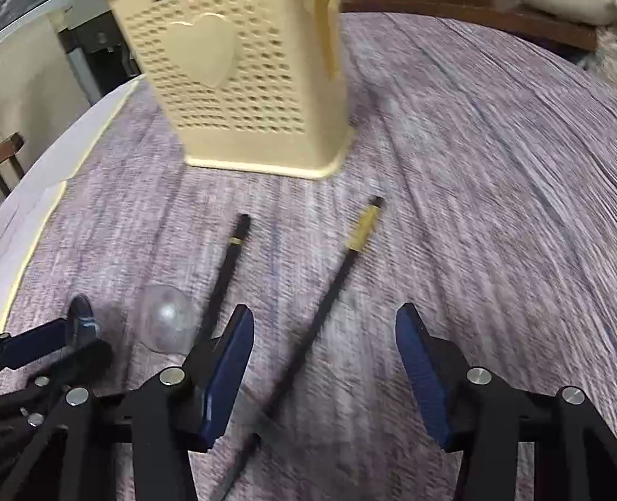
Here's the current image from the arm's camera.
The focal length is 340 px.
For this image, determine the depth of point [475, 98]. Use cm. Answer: As far as I can tell, point [475, 98] is 24.7 cm from the camera.
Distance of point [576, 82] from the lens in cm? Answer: The distance between the lens and point [576, 82] is 24.8 cm.
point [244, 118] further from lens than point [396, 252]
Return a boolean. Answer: true
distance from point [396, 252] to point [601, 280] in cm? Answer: distance from point [396, 252] to point [601, 280] is roughly 12.1 cm
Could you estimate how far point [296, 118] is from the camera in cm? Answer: Seen from the camera, point [296, 118] lies at a depth of 18.9 cm.
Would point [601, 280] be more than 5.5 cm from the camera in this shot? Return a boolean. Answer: true
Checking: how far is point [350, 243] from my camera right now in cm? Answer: Point [350, 243] has a depth from the camera of 18.1 cm.
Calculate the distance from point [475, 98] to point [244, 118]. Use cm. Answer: The segment joining point [475, 98] and point [244, 118] has a length of 19.8 cm.
